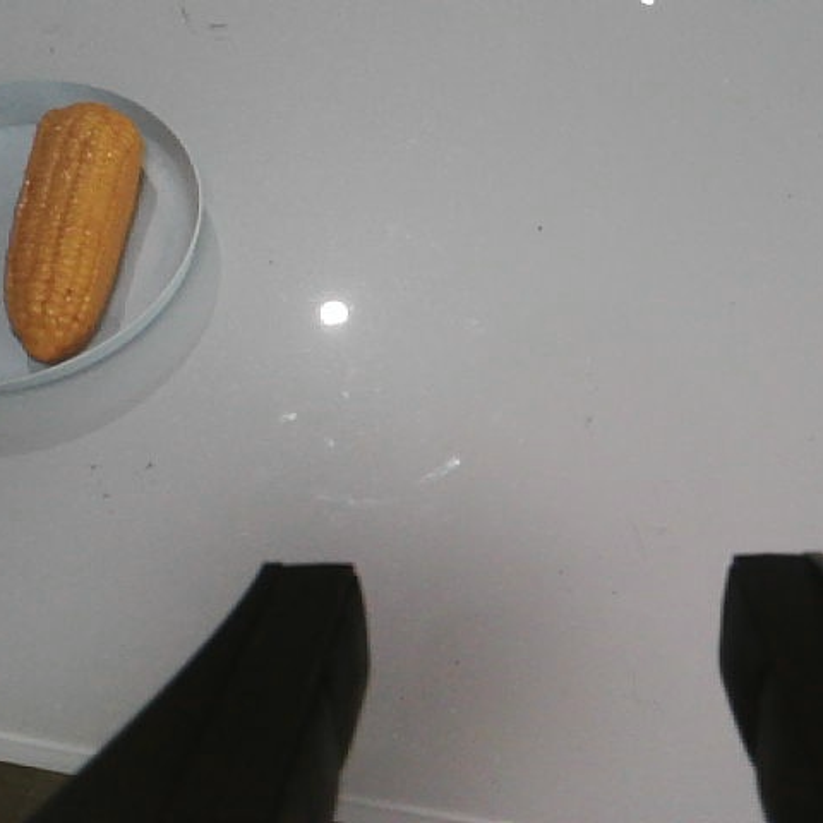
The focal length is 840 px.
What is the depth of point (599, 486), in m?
0.388
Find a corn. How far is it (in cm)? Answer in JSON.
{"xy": [78, 196], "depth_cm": 39.1}
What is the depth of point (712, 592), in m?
0.369
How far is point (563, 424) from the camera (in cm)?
40.1
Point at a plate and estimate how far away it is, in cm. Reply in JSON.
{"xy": [155, 266], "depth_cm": 42.3}
